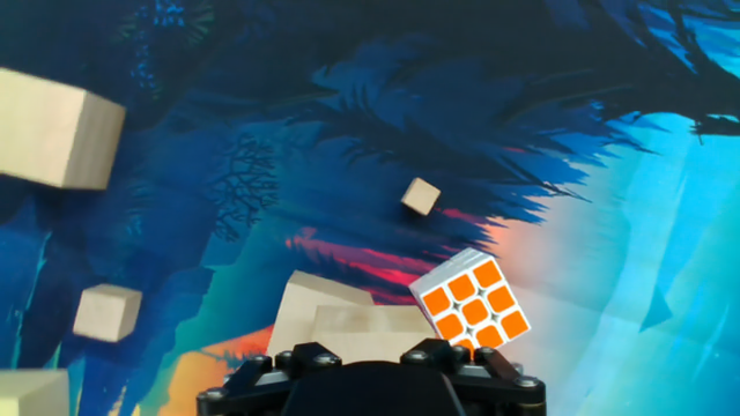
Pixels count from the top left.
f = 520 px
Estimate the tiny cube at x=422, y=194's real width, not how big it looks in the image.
About 22 millimeters
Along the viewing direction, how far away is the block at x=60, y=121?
About 318 millimeters
